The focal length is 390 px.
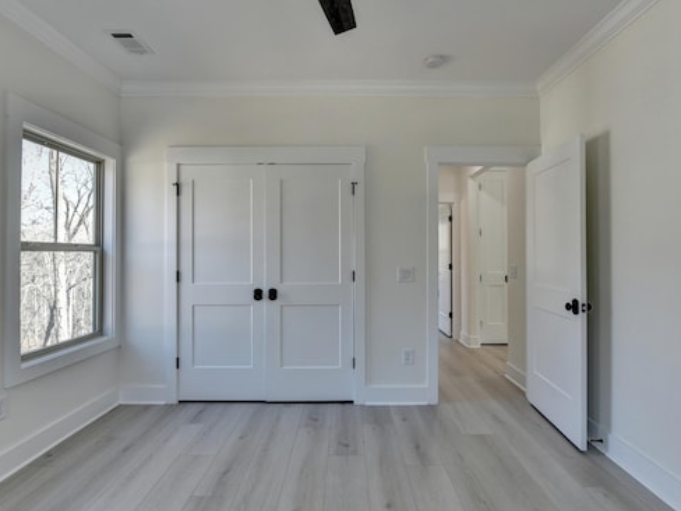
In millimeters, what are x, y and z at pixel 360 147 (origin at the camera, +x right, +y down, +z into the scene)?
(174, -890, 3230)

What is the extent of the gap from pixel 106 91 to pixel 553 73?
347 centimetres

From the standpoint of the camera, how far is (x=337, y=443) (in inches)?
102

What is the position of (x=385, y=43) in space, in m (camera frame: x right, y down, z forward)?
(0.31, -1.41, 2.60)

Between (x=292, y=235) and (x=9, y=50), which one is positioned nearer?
(x=9, y=50)

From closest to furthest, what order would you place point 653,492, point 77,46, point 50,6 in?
point 653,492 < point 50,6 < point 77,46

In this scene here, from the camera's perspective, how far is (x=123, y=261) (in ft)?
11.0

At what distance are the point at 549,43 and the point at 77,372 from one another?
3970 millimetres

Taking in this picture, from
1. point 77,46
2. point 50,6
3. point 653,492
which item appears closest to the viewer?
point 653,492

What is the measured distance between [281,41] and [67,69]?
1479 millimetres

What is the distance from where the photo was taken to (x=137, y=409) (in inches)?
127

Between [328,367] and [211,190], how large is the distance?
1.76 m

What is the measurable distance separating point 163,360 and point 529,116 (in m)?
3.66

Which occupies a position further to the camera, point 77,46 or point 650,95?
point 77,46

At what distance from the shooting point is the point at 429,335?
3.21 meters

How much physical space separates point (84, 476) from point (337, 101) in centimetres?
302

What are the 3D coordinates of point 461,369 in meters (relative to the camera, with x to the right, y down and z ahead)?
(1.29, 1.21, 4.14)

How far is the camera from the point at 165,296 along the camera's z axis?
3324 mm

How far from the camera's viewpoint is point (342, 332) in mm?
3271

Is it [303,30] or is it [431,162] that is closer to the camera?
[303,30]

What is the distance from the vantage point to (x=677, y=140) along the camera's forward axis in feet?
6.07

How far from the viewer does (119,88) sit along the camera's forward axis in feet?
10.9

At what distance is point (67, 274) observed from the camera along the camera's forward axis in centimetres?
290
